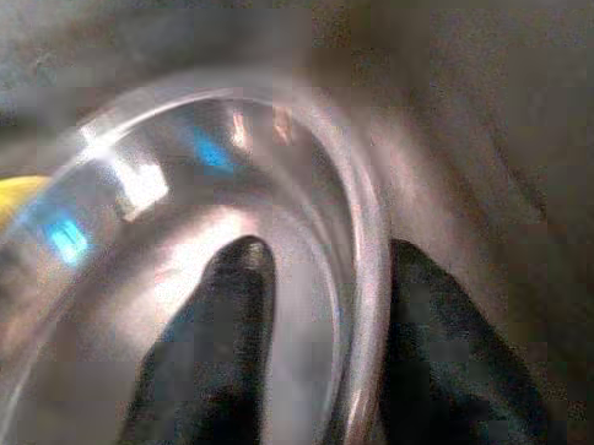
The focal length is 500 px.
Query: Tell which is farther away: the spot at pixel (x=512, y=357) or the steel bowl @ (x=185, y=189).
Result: the steel bowl @ (x=185, y=189)
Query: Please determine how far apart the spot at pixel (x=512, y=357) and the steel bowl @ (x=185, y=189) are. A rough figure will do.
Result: 12 centimetres
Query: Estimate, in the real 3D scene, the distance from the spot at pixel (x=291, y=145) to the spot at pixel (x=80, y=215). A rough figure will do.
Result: 9 centimetres
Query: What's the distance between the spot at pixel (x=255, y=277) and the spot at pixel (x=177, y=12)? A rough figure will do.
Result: 18 centimetres
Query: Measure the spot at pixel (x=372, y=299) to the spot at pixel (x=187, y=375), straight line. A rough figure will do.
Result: 3 centimetres
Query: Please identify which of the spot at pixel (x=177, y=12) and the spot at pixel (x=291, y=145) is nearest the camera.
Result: the spot at pixel (x=291, y=145)
